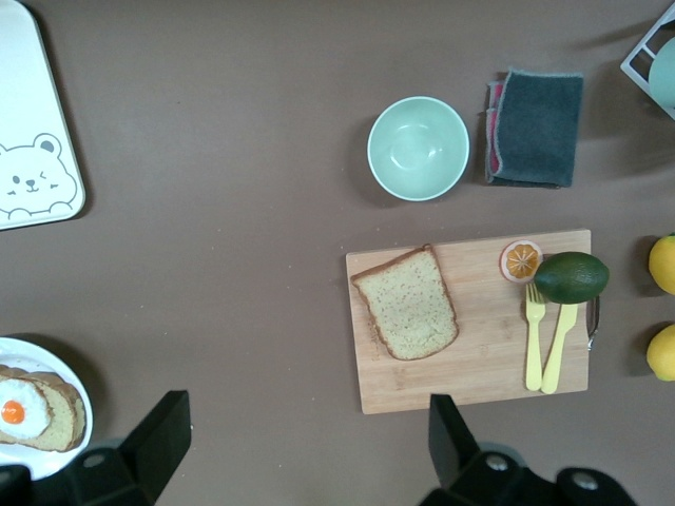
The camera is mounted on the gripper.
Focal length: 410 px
the speckled tan bread slice near (404, 292) real width: 10.8 cm
camera-to-wooden cutting board distance: 58.0 cm
camera range to the speckled tan bread slice near (404, 292): 53.2 cm
the white plate near (19, 353) observed depth: 55.6 cm
